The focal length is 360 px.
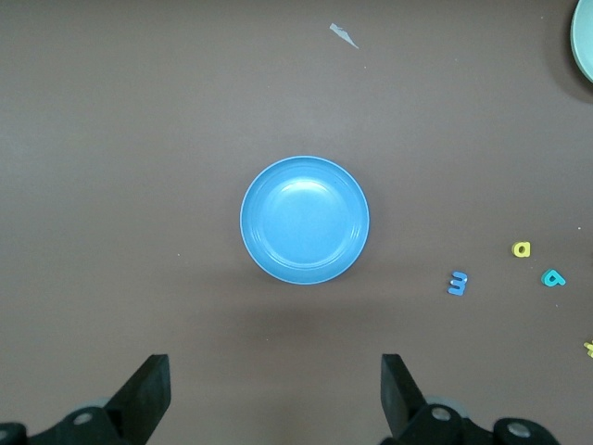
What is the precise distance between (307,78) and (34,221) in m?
0.499

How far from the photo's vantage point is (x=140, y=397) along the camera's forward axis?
0.401 ft

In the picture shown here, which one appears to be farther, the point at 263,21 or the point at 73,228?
the point at 73,228

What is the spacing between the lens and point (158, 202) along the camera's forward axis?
576 mm

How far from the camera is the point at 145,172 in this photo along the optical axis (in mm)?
572

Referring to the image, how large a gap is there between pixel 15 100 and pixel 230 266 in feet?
1.410

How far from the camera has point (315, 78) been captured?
55.0 centimetres

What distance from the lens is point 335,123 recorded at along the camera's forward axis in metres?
0.556

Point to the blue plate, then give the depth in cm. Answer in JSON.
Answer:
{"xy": [304, 220], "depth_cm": 56.6}

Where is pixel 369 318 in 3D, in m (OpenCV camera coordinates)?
(0.114, 0.150, 0.587)

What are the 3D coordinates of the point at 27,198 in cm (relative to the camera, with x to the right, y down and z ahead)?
(-44.4, -4.5, 58.1)

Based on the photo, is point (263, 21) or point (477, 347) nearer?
point (263, 21)

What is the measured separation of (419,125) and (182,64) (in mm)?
378

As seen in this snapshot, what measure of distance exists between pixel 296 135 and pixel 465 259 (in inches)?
13.10

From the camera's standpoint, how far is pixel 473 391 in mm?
595

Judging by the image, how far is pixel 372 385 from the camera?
599 mm

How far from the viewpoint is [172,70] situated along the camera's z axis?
0.554 metres
